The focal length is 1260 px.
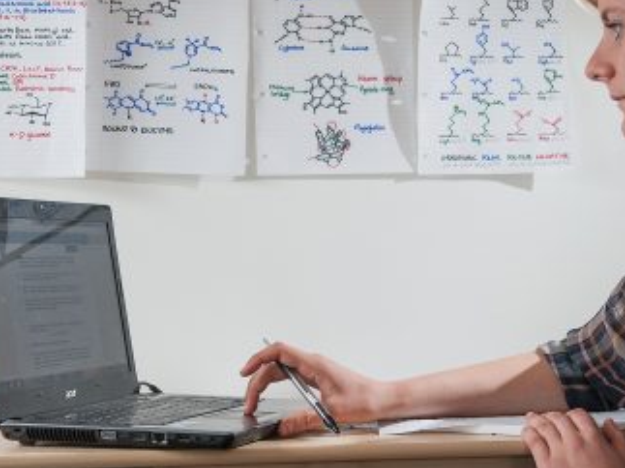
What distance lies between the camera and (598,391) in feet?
5.15

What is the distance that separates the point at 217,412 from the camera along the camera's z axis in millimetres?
1524

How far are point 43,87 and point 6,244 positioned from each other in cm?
37

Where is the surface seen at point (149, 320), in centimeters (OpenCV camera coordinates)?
(-24, 12, 184)

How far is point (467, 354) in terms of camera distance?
1.92 m

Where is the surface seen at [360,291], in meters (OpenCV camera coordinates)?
(0.07, 0.09, 1.89)

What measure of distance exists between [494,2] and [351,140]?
31 centimetres

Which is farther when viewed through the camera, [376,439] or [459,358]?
[459,358]

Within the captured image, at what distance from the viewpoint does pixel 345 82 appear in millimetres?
1877

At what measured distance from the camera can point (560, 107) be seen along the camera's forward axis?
194 centimetres

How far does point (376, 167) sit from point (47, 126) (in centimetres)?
48

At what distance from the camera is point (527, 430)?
4.60 ft

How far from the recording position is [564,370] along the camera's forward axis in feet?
5.15

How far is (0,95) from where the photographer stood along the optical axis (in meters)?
1.78

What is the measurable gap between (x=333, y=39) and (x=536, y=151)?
36cm

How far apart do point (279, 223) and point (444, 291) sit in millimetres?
273

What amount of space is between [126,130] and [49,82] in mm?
127

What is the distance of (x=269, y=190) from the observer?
1.87 meters

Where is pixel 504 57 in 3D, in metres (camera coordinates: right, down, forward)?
(0.29, -0.27, 1.92)

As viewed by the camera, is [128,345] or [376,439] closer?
[376,439]

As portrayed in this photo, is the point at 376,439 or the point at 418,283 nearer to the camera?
the point at 376,439
